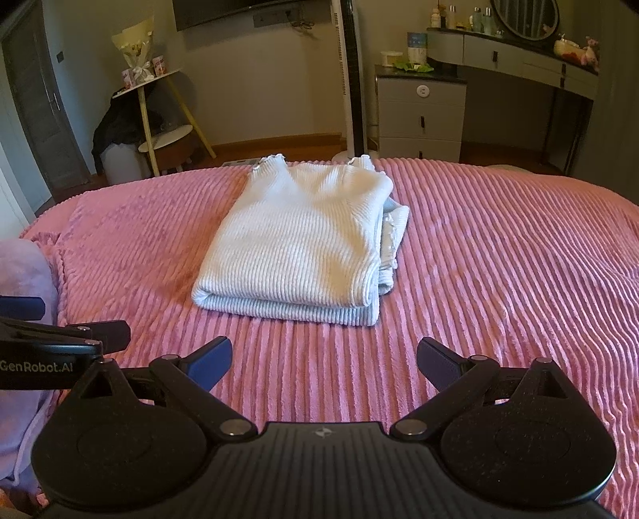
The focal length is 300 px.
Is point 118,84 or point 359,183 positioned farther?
point 118,84

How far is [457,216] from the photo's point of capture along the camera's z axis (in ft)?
1.198

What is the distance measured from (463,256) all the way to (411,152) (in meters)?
1.109

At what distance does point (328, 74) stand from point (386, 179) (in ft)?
4.819

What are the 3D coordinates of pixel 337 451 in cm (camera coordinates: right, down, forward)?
(0.2, 3.6, 5.1)

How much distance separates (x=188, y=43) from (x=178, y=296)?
1829mm

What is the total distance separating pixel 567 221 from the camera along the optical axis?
0.334 meters

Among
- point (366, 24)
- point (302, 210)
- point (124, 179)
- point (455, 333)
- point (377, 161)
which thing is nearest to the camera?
point (455, 333)

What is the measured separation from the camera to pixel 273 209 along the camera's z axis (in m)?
0.329

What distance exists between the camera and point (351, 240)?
0.910 feet

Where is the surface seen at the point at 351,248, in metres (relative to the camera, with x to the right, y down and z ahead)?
(0.023, -0.020, 0.269)

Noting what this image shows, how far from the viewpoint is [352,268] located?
9.83 inches

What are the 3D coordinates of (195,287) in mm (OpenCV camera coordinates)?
(-124, 16, 265)

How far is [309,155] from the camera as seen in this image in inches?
65.46

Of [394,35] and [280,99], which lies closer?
[394,35]

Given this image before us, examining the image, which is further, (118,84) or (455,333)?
(118,84)

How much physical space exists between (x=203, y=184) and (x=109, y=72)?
1.975m

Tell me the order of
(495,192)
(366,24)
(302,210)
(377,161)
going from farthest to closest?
(366,24) → (377,161) → (495,192) → (302,210)

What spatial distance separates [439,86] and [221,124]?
52.91 inches

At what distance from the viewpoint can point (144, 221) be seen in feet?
1.408

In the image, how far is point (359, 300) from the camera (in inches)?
9.22

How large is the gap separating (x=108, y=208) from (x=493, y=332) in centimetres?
67.9

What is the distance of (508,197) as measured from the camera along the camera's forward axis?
15.00 inches
